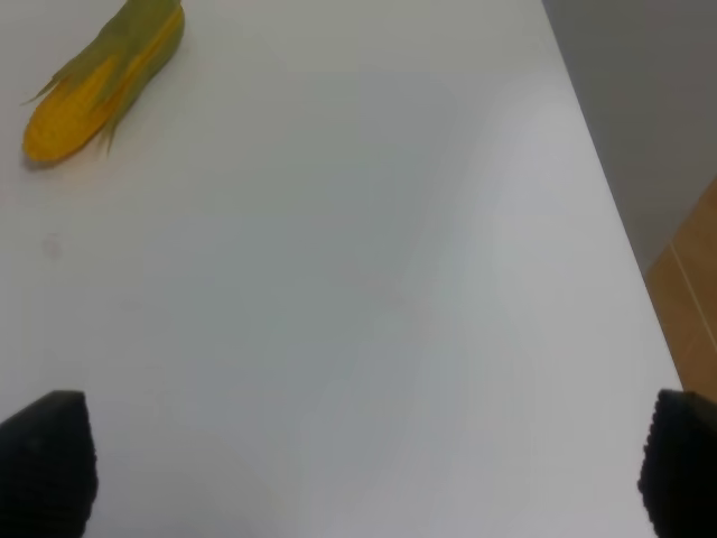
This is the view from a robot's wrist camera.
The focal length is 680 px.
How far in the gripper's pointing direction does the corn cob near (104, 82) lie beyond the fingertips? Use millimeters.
397 mm from the fingertips.

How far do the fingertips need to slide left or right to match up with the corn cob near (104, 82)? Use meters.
Best guess: 0.168 m to the left.

